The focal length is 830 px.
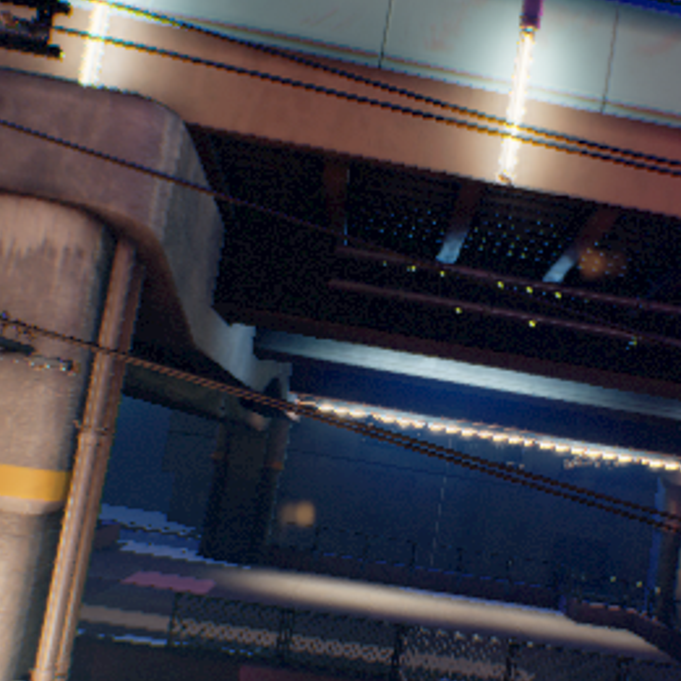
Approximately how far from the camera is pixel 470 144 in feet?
33.8

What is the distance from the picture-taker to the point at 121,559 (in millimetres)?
34908

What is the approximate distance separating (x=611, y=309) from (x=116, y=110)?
8156 mm

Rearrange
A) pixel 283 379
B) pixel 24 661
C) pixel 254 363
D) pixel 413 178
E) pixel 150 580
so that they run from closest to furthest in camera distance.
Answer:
pixel 24 661 < pixel 413 178 < pixel 254 363 < pixel 283 379 < pixel 150 580

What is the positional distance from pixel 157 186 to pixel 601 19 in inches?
228

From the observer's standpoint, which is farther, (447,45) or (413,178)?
(413,178)

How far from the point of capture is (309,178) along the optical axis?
39.2 ft

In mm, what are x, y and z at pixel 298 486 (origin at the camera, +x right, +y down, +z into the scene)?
(-2308, 8943, 50295)

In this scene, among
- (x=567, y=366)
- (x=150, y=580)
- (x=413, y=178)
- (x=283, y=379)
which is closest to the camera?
(x=413, y=178)

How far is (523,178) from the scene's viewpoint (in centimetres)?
1023

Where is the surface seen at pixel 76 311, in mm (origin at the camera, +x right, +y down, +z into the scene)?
(-2781, -268, 9411)

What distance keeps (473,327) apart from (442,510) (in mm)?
38458

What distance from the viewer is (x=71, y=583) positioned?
9.43 m

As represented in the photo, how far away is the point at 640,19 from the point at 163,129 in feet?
19.7

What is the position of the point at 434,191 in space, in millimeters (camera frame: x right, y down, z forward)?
(1338, -1996, 11540)

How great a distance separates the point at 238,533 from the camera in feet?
128

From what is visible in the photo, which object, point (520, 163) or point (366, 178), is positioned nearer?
point (520, 163)

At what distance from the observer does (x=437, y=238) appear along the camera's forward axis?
13.3 metres

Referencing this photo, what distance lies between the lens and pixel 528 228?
1218cm

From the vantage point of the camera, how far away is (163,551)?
38886 millimetres

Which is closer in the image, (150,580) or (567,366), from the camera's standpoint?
(567,366)

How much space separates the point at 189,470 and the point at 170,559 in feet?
45.5

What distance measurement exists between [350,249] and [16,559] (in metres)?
6.69
